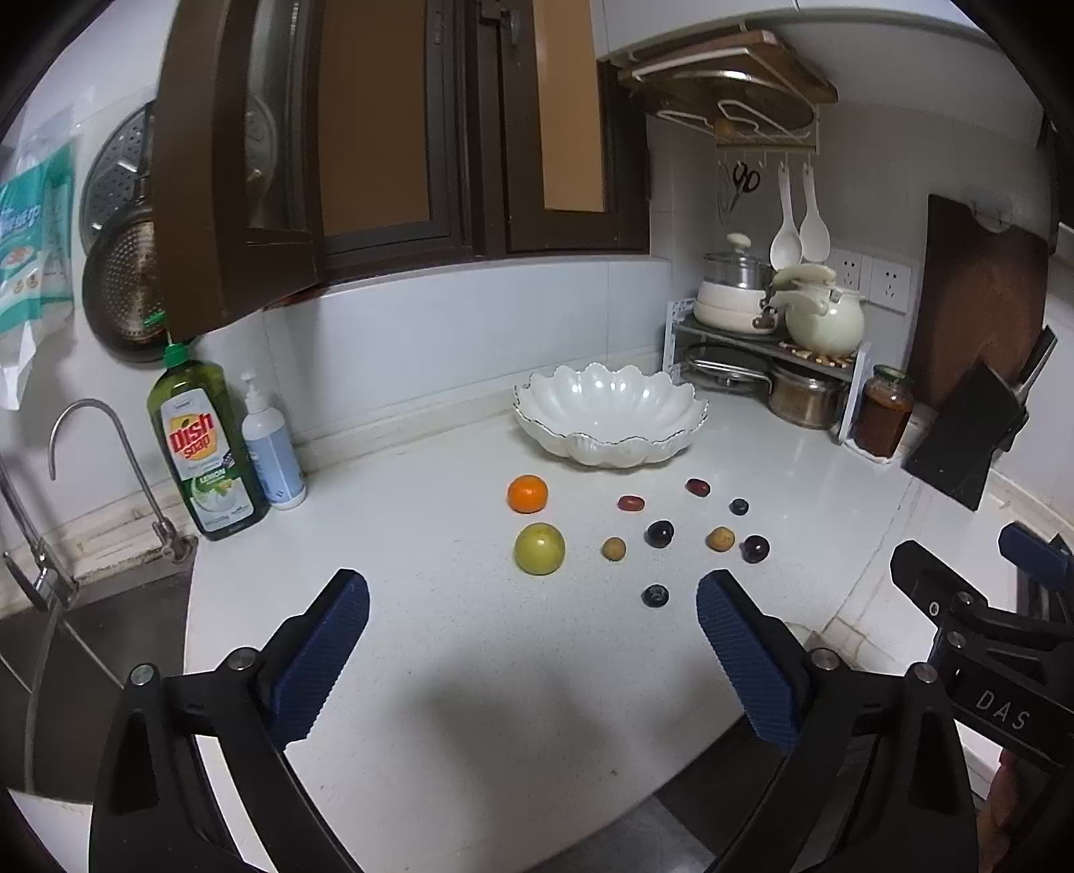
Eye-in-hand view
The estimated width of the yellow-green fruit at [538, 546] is 4.7 centimetres.
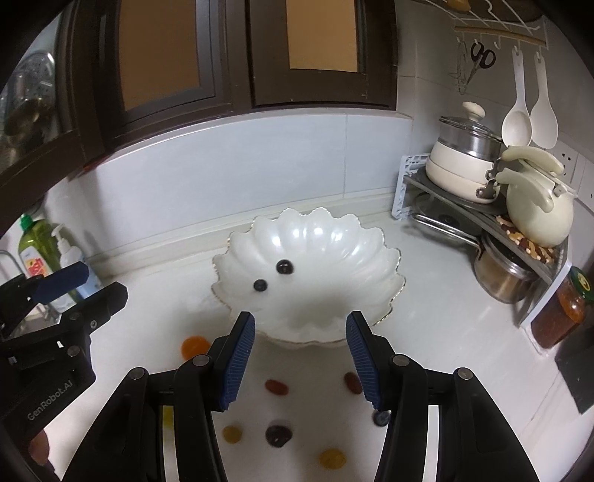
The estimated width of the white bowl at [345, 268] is 26.6 centimetres.
